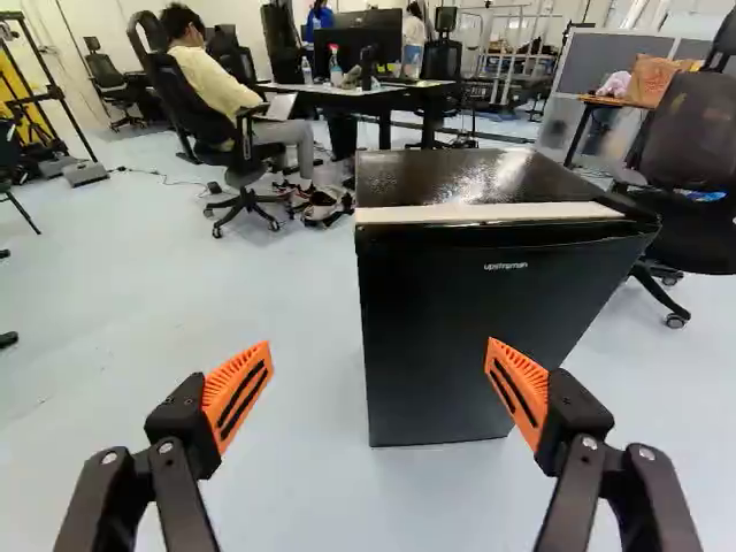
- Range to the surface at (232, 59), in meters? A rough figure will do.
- Approximately 2.10 meters.
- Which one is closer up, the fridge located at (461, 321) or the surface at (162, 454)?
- The surface at (162, 454).
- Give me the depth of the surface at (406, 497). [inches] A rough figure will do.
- Approximately 31 inches.
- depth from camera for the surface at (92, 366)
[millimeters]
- Approximately 1124 millimeters.
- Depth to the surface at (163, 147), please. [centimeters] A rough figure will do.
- Approximately 372 centimeters.
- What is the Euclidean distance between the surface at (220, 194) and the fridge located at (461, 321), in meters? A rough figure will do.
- Approximately 2.67 meters.
